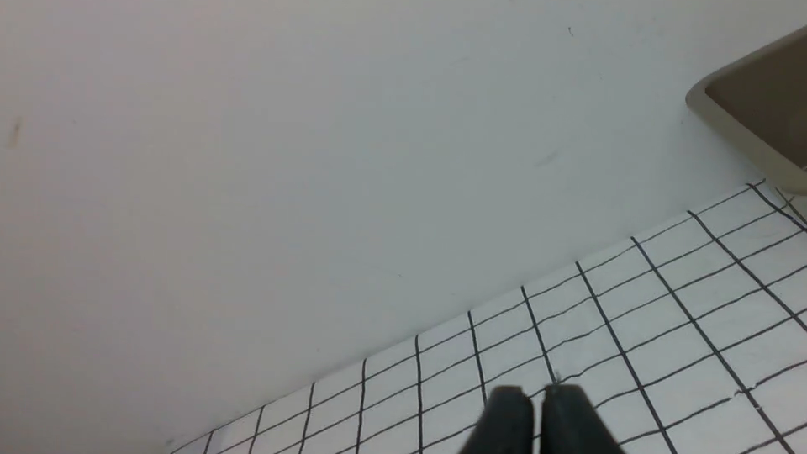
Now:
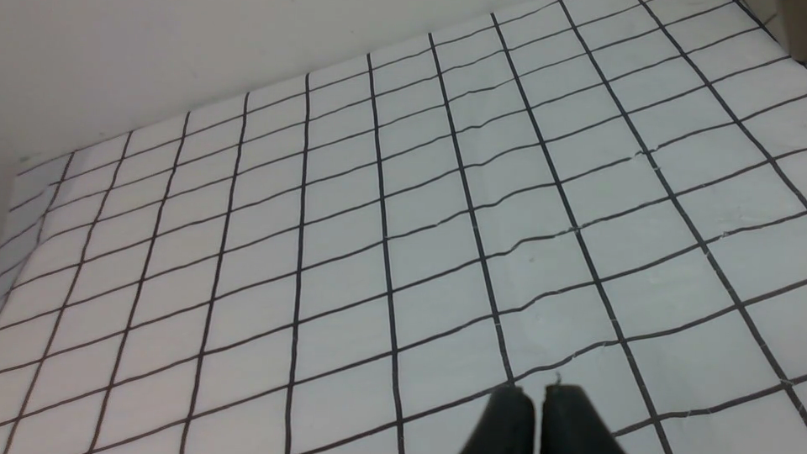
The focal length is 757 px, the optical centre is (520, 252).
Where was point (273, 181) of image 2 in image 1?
[393, 447]
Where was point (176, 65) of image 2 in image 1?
[301, 342]
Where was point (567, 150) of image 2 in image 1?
[666, 393]
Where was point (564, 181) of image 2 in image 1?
[668, 427]
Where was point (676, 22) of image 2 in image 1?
[750, 255]
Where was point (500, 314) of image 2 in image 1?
out of view
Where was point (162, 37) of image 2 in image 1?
[290, 320]
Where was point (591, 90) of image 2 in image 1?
[680, 330]
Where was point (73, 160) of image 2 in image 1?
[212, 439]
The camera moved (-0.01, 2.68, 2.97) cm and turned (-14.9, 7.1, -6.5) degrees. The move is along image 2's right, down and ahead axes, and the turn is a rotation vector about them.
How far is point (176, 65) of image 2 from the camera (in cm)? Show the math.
Same point in image 1: (301, 342)
Lens distortion: small
With the camera's turn undone = (301, 342) rotated by (14.9, -7.1, 6.5) degrees = (195, 111)
Parallax in y = 111 - 65 = 46 px
Pixels from centre = 111 - 252 = -141 px
Depth = (focal length · move down - pixels from centre · move ahead) / parallax = (757 · 2.68 - (-141) · 2.97) / 46 = (2028.76 - (-418.77)) / 46 = 2447.53 / 46 = 53.2 cm
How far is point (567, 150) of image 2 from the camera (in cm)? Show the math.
Same point in image 1: (666, 393)
Lens distortion: small
With the camera's turn undone = (666, 393) rotated by (14.9, -7.1, 6.5) degrees = (563, 204)
Parallax in y = 204 - 150 = 54 px
Pixels from centre = 204 - 252 = -48 px
Depth = (focal length · move down - pixels from centre · move ahead) / parallax = (757 · 2.68 - (-48) · 2.97) / 54 = (2028.76 - (-142.56)) / 54 = 2171.32 / 54 = 40.2 cm
